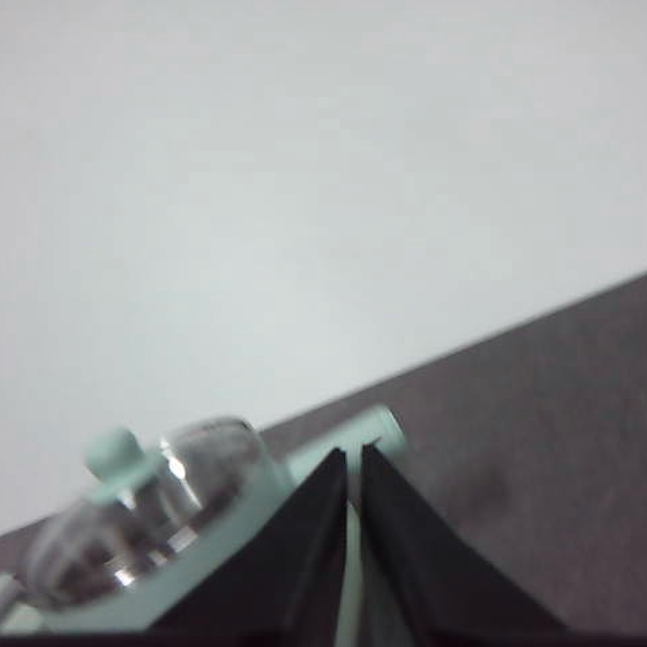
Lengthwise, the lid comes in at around 151 millimetres.
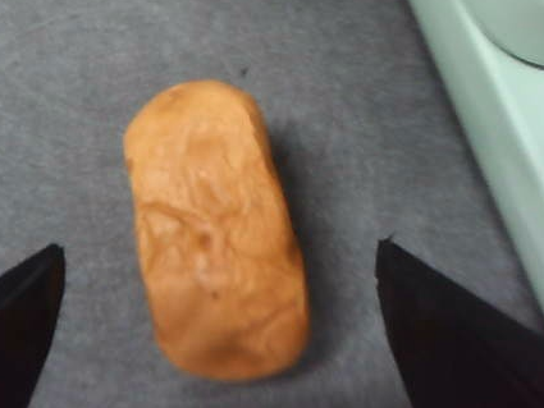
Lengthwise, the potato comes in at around 90 millimetres.
